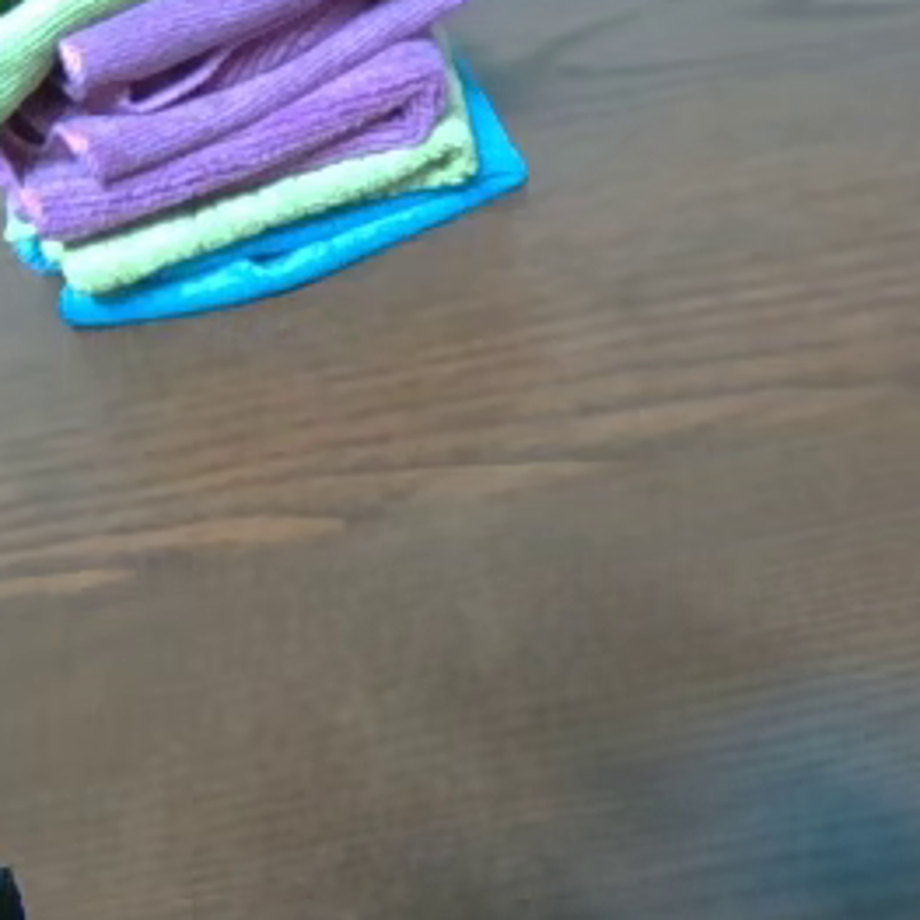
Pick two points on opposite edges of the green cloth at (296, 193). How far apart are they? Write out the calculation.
True size ≈ 14.5 cm
Edges: (74, 287), (468, 122)
Size in pixels = sqrt((468 - 74)^2 + (287 - 122)^2) = 427 px
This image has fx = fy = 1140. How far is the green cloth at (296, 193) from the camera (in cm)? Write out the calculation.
Distance from the camera = focal length * true size / size in pixels = 1140 * 14.5 / 427 = 38.7 cm
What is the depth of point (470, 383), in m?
0.350
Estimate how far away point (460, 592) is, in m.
0.293
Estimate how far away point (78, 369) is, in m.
0.393
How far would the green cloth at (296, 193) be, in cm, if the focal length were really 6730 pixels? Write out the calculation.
Distance from the camera = focal length * true size / size in pixels = 6730 * 14.5 / 427 = 228.5 cm
